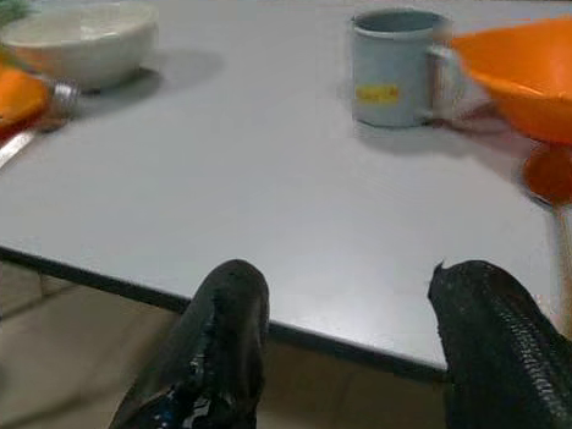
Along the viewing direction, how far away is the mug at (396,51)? 0.377m.
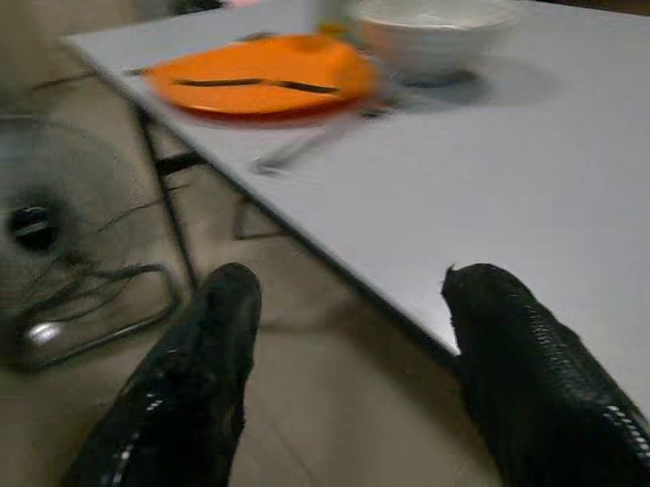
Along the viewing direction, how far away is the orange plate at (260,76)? 0.443m.
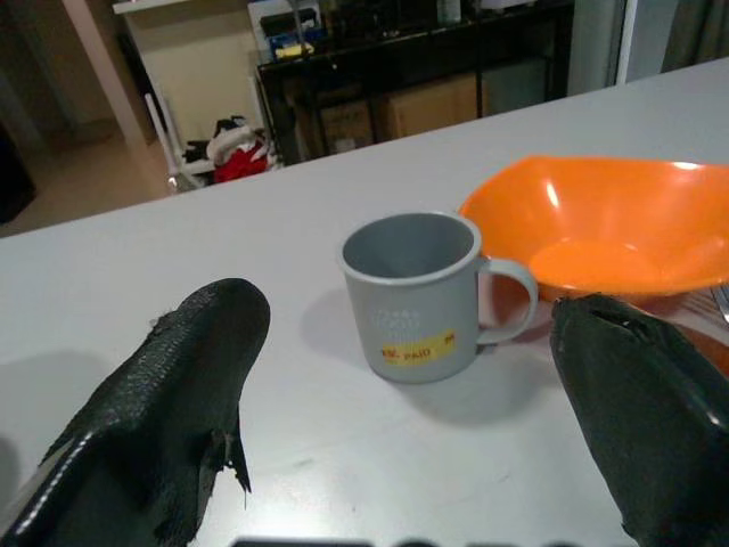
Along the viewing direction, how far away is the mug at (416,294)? 0.239m.
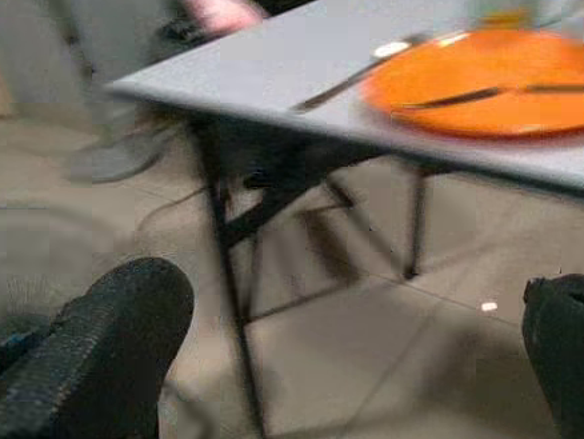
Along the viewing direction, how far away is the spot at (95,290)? 0.078m.
